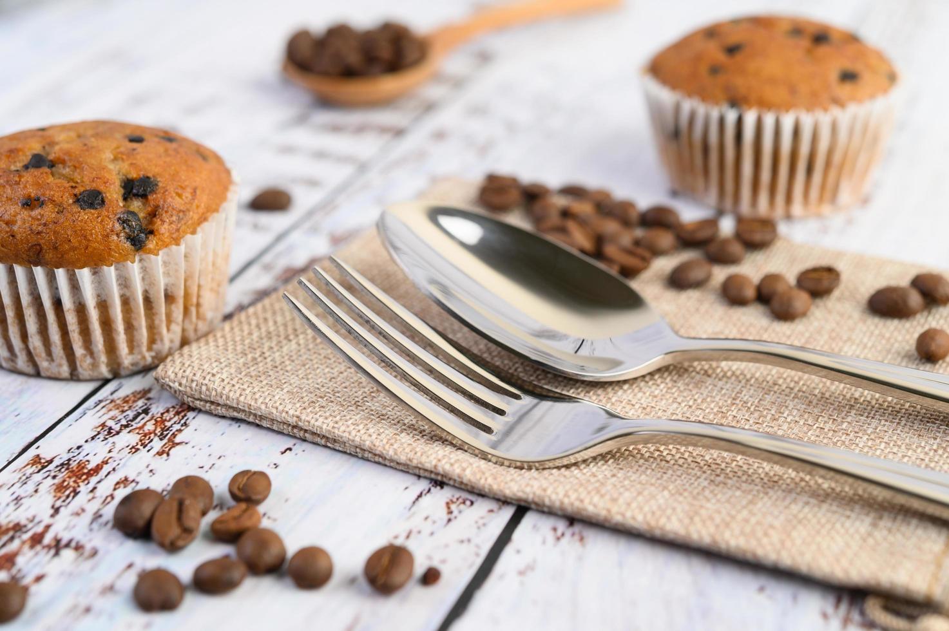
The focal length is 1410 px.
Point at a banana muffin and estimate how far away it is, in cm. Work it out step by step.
Location: (770, 115)
Edges: (649, 107), (890, 120)
Size in the image = √((890 - 649)² + (120 - 107)²) = 241 px
Real size ≈ 6.4 cm
Distance = focal length · real size / size in the image = 1410 · 6.4 / 241 = 37.4 cm
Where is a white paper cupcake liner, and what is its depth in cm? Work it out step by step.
Location: (768, 152)
Edges: (657, 144), (879, 160)
Size in the image = √((879 - 657)² + (160 - 144)²) = 223 px
Real size ≈ 5.9 cm
Distance = focal length · real size / size in the image = 1410 · 5.9 / 223 = 37.3 cm
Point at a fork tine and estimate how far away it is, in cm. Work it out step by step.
Location: (388, 380)
Edges: (284, 300), (483, 448)
Size in the image = √((483 - 284)² + (448 - 300)²) = 248 px
Real size ≈ 5.0 cm
Distance = focal length · real size / size in the image = 1410 · 5.0 / 248 = 28.4 cm
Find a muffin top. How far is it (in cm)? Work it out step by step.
Location: (774, 65)
Edges: (650, 62), (895, 71)
Size in the image = √((895 - 650)² + (71 - 62)²) = 245 px
Real size ≈ 6.5 cm
Distance = focal length · real size / size in the image = 1410 · 6.5 / 245 = 37.4 cm
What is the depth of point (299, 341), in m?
0.310
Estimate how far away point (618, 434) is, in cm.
27.5
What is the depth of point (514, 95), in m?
0.459
